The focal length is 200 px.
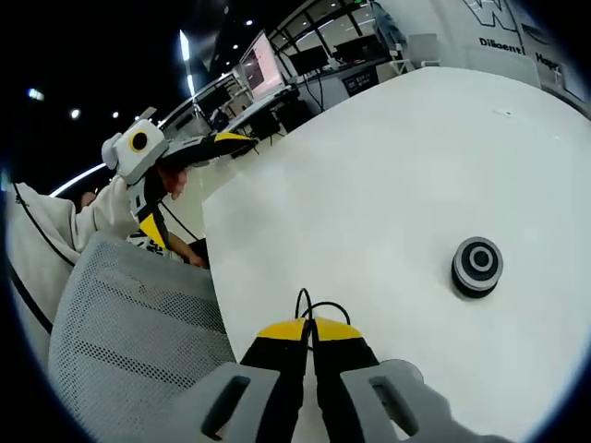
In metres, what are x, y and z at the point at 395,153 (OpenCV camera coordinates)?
(0.126, -0.101, 0.237)

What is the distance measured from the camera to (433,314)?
4.13 inches

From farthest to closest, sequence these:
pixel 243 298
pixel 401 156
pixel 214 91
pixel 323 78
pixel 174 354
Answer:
pixel 214 91
pixel 323 78
pixel 401 156
pixel 243 298
pixel 174 354

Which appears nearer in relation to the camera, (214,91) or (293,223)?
(293,223)

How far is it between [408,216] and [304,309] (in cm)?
12.8

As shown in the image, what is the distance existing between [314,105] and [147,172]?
2.399m

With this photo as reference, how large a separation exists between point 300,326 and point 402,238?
11.8 centimetres

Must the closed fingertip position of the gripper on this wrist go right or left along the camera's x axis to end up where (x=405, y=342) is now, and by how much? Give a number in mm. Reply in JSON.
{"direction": "right", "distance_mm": 65}

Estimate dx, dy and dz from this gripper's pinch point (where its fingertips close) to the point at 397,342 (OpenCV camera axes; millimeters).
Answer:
(60, 18, -20)

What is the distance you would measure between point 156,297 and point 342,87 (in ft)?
7.068

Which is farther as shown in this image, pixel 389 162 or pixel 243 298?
pixel 389 162

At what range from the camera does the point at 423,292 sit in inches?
4.69

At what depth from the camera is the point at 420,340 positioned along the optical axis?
98mm

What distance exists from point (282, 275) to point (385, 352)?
4.85 inches

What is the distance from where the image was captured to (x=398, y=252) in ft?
0.495

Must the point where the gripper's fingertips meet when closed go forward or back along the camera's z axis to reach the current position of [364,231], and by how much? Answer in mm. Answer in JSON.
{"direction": "forward", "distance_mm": 57}

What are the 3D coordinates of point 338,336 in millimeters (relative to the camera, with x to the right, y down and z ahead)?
(16, 51, 80)

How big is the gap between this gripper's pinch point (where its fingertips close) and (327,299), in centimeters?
3.2

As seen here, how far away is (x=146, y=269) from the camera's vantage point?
0.183m

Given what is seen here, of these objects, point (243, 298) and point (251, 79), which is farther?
point (251, 79)

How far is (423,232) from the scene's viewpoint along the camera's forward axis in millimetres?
150

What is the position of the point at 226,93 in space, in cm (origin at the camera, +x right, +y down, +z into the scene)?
(-141.4, -242.1, 274.4)

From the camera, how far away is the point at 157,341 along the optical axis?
12.3 cm

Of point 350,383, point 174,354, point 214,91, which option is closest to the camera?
point 350,383

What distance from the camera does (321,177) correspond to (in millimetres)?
277

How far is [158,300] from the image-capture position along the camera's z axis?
16.1cm

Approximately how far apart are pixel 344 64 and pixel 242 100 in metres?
2.663
